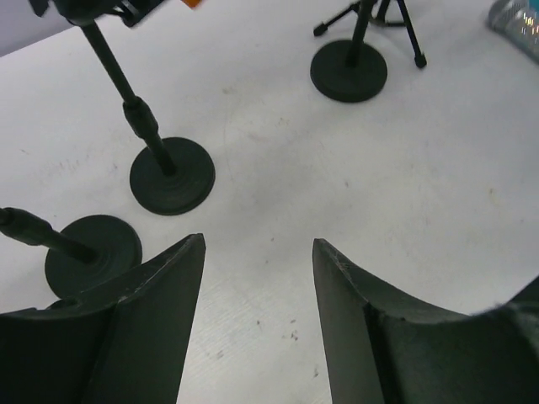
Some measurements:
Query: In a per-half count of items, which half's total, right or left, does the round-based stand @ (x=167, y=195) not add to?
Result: Right
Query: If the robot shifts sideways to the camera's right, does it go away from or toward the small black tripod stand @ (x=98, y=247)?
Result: Away from
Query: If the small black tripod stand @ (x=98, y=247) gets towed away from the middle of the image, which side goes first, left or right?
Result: Left
